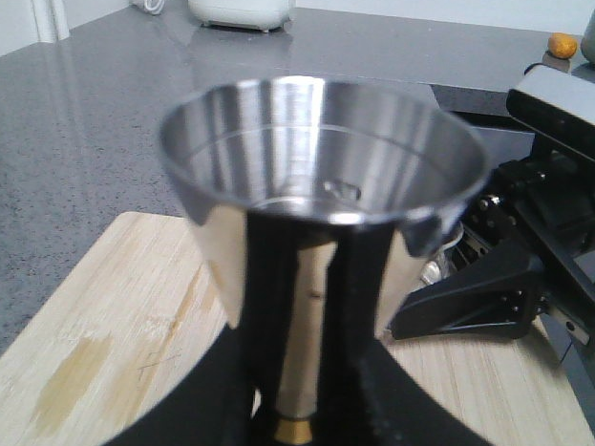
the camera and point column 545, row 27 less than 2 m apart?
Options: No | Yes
Yes

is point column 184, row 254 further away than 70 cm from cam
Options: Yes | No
No

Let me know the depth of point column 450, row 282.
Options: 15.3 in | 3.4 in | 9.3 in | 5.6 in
9.3 in

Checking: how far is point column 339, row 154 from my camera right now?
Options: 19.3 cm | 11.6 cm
11.6 cm

